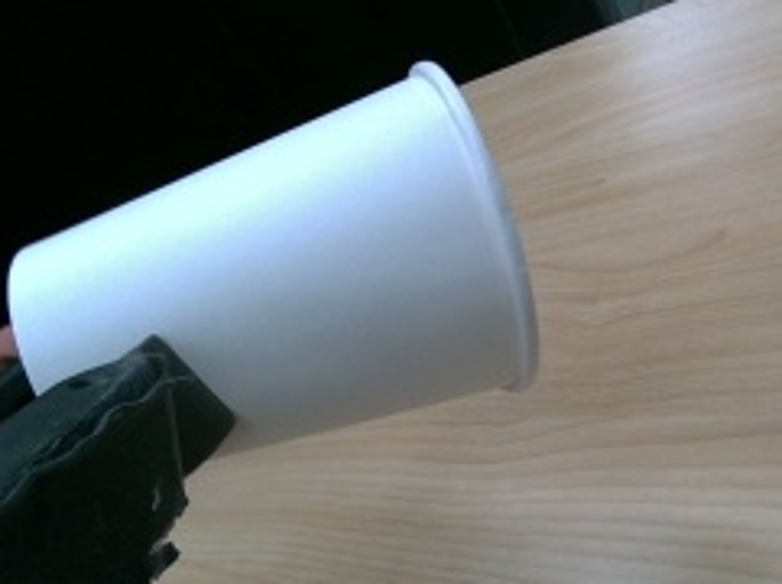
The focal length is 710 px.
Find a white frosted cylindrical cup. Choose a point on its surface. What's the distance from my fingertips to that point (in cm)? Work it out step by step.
Where the fingertips would meet: pixel (521, 378), depth ≈ 11.2 cm
White frosted cylindrical cup: pixel (316, 264), depth ≈ 12.8 cm
Forward = object depth - fingertip depth = 12.8 - 11.2 = 1.6 cm
Right of the fingertips ≈ -3.6 cm
Down from the fingertips ≈ -2.0 cm
Distance = sqrt(forward^2 + right^2 + down^2) = sqrt(1.6^2 + (-3.6)^2 + (-2.0)^2) = 4.4 cm
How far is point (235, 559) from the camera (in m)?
0.34
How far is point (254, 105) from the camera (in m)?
1.34
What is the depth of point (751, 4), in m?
0.42
